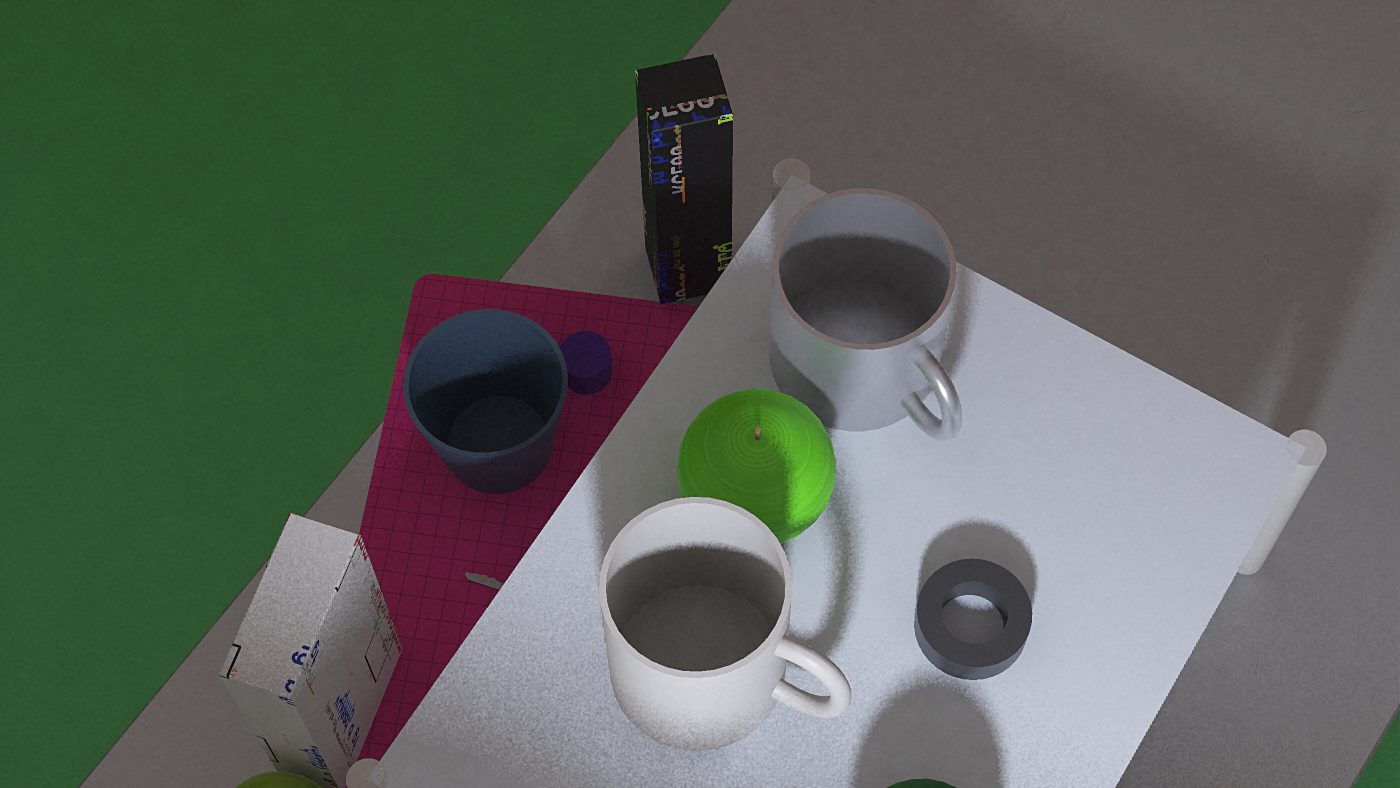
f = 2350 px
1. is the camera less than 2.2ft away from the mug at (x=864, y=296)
no
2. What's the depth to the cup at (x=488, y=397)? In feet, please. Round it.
4
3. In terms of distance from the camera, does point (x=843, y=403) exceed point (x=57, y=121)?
no
